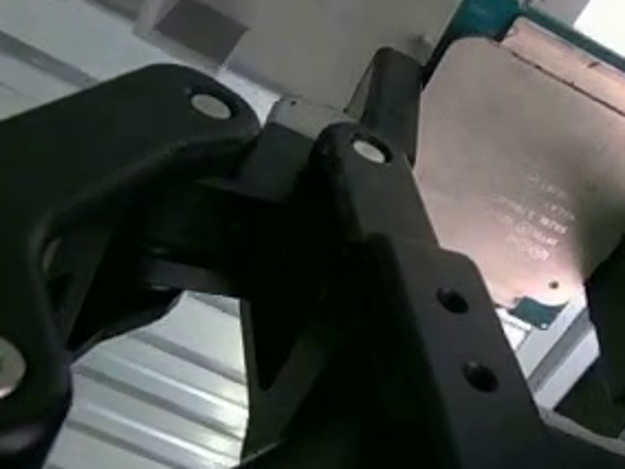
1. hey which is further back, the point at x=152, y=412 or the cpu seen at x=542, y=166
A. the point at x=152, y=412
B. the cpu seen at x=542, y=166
A
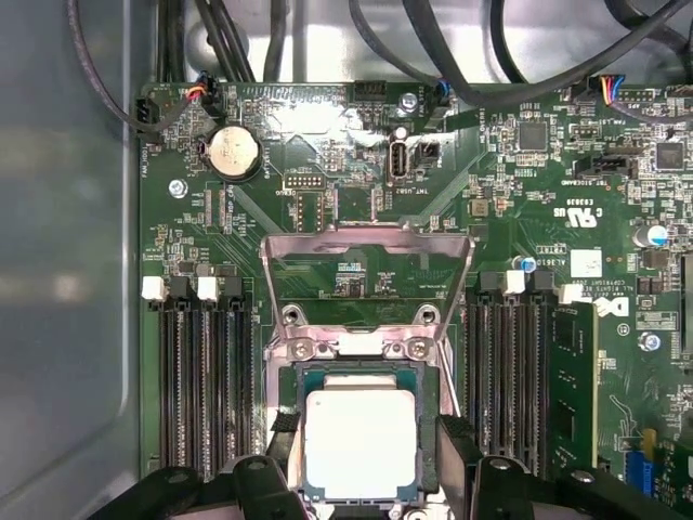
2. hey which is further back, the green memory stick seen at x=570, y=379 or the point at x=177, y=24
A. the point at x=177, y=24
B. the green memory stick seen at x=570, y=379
A
